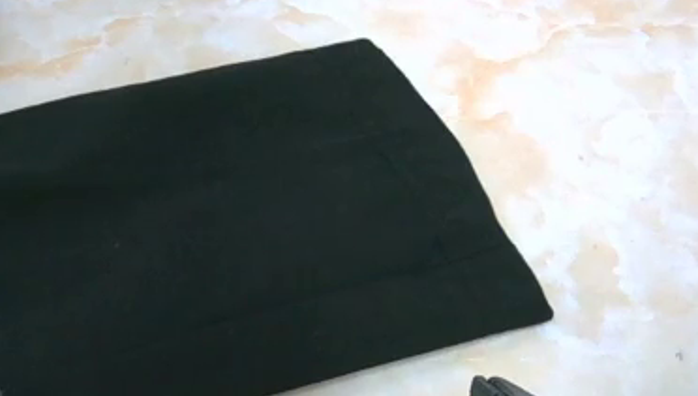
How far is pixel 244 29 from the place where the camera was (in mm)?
326

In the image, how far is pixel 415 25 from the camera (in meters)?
0.33

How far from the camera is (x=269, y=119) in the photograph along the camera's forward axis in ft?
0.90

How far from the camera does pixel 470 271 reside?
0.25 meters

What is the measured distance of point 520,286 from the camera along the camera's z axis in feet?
0.81

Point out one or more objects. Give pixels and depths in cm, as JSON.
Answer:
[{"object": "black cloth strip", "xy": [44, 248], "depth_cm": 23.4}]

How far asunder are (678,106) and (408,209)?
11.3 cm

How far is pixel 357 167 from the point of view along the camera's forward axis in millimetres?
265

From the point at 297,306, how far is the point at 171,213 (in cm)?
5.0

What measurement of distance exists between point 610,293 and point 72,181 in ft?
0.55

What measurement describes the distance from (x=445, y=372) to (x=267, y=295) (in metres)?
0.06

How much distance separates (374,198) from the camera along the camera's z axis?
258 mm

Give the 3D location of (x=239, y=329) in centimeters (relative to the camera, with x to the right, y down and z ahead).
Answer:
(-3.1, 3.7, 22.7)

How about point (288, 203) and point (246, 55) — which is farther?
point (246, 55)

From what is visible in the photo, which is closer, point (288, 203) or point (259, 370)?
point (259, 370)

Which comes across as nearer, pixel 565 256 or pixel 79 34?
pixel 565 256

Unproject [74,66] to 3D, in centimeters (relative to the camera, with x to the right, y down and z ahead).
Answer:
(-10.7, -5.1, 30.9)

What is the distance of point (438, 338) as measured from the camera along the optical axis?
9.23 inches
